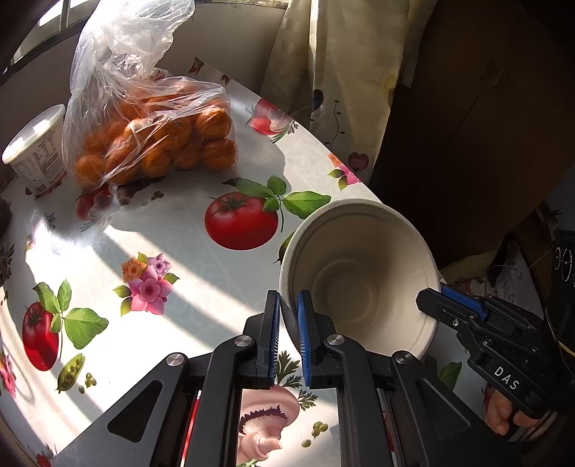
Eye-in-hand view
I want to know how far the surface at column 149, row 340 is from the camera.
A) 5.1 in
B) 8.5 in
A) 5.1 in
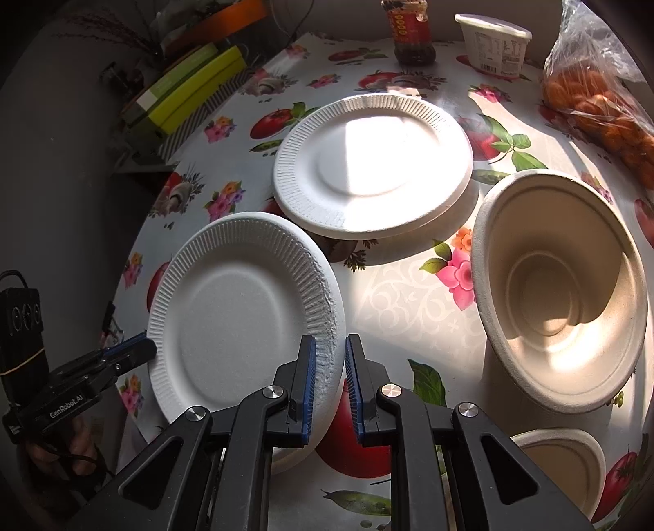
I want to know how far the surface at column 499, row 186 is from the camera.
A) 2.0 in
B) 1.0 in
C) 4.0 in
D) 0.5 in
C) 4.0 in
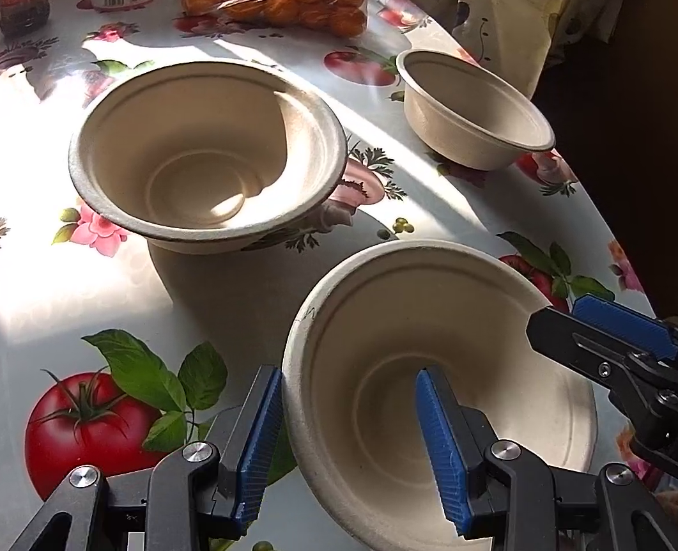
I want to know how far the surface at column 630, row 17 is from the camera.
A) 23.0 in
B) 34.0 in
A) 23.0 in
